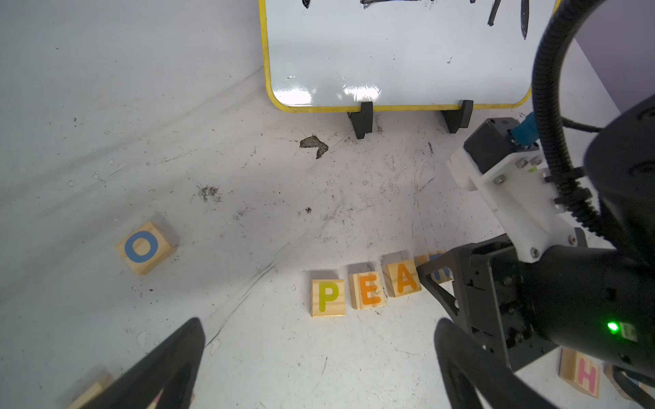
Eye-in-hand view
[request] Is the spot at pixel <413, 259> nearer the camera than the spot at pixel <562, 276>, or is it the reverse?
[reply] the spot at pixel <562, 276>
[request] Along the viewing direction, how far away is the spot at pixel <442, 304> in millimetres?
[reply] 202 mm
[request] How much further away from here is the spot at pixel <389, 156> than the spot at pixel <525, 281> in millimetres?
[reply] 140 mm
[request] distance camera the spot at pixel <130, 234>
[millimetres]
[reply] 189 mm
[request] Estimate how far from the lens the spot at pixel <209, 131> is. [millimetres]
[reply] 244 mm
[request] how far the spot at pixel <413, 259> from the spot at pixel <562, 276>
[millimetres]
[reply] 129 mm
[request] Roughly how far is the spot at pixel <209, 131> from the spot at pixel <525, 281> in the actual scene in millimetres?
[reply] 291 mm
